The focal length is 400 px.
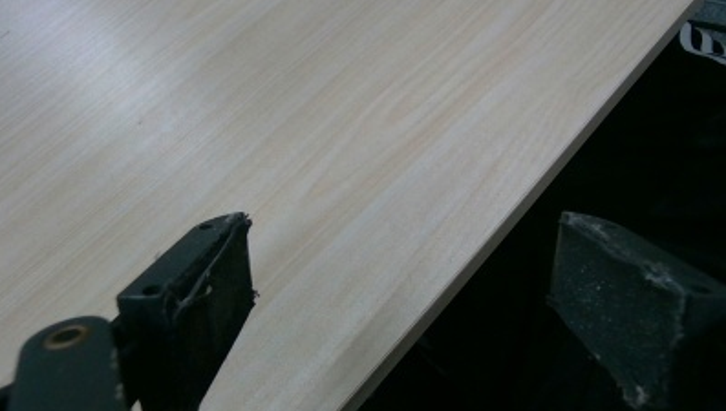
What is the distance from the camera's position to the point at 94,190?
19.8cm

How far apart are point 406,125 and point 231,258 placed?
0.350 feet

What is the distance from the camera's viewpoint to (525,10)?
0.617ft

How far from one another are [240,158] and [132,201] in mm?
56

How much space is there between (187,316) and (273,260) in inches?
3.35

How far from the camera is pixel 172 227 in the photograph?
17.4cm

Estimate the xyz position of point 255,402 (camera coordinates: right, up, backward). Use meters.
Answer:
(-0.035, -0.064, -0.129)

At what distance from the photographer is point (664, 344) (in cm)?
6.3

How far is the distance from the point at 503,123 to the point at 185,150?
0.489 feet

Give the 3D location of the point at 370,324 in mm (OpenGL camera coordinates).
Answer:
(2, -40, -133)

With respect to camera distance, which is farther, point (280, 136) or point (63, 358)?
point (280, 136)

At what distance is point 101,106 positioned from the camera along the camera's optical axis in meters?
0.233

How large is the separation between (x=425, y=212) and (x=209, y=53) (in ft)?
0.554

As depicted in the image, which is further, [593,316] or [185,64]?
[185,64]

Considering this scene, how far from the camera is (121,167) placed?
202 mm

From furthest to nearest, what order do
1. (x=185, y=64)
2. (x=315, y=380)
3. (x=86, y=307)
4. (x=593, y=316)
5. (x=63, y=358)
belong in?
(x=185, y=64)
(x=86, y=307)
(x=315, y=380)
(x=593, y=316)
(x=63, y=358)

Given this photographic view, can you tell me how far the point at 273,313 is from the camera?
0.143 meters

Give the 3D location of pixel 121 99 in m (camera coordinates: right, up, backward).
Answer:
(-0.141, 0.062, -0.232)

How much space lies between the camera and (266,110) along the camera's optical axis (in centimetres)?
19.7

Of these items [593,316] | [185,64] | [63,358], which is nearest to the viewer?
[63,358]

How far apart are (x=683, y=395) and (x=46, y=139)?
0.296 m

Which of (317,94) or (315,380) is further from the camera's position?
(317,94)

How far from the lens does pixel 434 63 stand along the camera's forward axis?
0.607 ft
